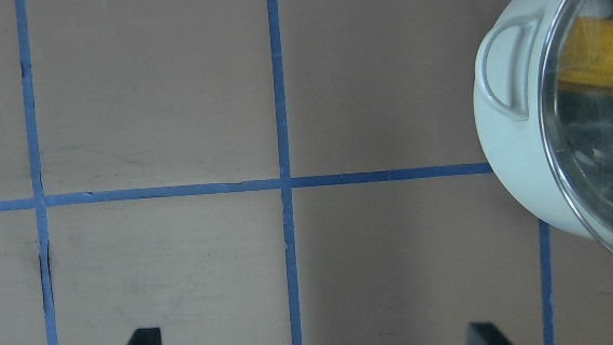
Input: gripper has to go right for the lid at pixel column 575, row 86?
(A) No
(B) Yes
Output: B
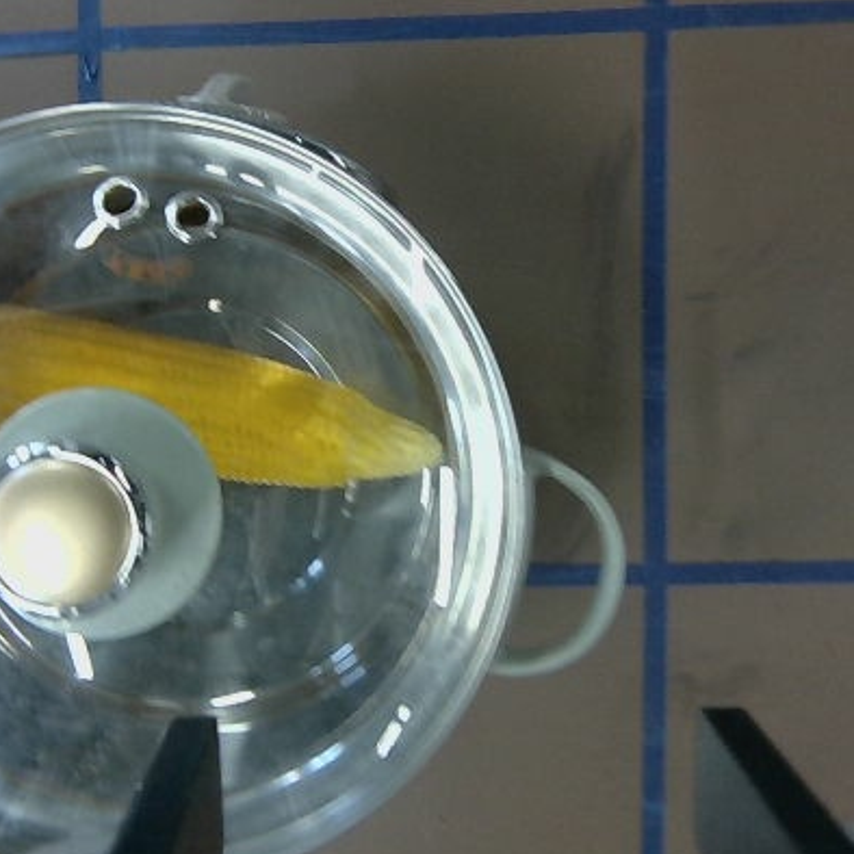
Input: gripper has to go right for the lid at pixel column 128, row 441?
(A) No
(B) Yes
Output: A
